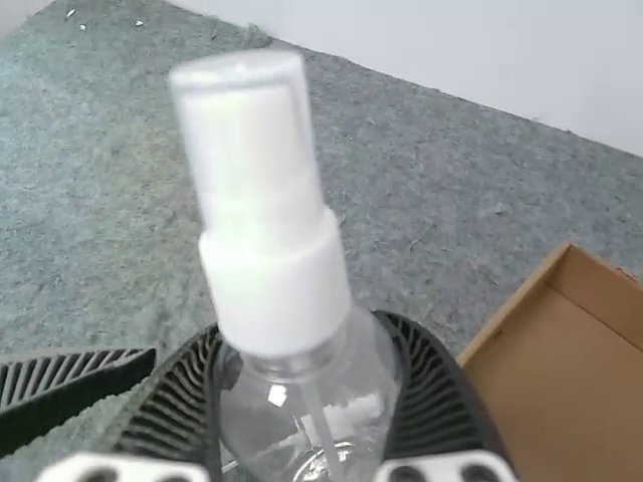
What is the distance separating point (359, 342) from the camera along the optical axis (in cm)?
10.7

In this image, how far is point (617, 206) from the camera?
0.46 meters

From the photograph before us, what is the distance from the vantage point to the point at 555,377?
0.34m

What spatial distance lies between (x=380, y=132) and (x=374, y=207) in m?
0.11

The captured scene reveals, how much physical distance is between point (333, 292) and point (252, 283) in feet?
0.06

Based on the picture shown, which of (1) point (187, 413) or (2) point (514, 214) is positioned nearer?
(1) point (187, 413)

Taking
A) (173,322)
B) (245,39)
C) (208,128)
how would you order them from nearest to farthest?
(208,128) < (173,322) < (245,39)

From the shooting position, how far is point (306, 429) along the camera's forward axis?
0.324 feet

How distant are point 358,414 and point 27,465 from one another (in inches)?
12.42

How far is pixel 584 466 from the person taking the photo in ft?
1.01

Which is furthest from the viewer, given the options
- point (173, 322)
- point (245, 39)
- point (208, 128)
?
point (245, 39)

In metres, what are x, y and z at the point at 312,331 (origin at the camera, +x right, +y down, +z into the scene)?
(-0.004, 0.020, 0.098)

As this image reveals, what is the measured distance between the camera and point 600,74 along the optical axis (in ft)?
1.54

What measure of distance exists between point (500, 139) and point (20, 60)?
0.61 meters

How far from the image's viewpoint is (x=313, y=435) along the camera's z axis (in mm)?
99

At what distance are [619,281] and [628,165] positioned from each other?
21.5cm

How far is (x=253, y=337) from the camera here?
3.85 inches

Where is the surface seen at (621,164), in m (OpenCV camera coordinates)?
(0.314, -0.084, 0.491)

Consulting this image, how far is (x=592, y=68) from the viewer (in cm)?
47.0

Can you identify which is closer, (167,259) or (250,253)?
(250,253)

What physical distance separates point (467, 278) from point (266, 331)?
351 mm

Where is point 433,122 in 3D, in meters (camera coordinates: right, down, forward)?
(0.121, -0.140, 0.530)

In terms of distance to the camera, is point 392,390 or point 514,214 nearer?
point 392,390
